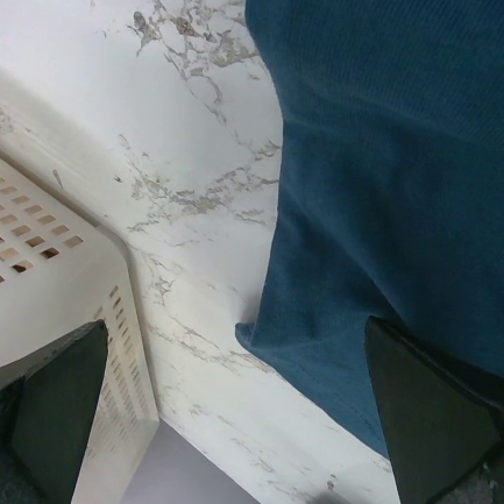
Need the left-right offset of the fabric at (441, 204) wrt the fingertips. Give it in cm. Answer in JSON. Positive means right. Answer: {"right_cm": 4.9}
